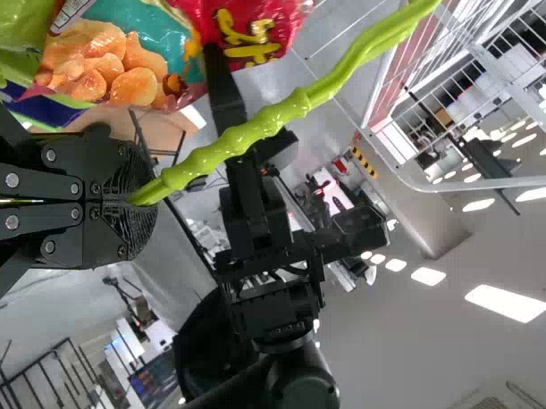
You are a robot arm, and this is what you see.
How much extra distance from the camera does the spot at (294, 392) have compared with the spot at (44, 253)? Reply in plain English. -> It's 8.0 inches deeper.
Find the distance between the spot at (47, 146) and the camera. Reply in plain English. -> Approximately 5.0 inches.
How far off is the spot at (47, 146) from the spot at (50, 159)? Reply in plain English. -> Just about 0.2 inches.
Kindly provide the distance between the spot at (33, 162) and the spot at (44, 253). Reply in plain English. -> The distance is about 1.3 inches.
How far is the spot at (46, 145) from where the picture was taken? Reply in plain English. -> I'd estimate 5.0 inches.
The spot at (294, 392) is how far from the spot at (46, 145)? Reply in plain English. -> Approximately 11.9 inches.
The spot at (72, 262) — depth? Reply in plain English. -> Around 5.5 inches.
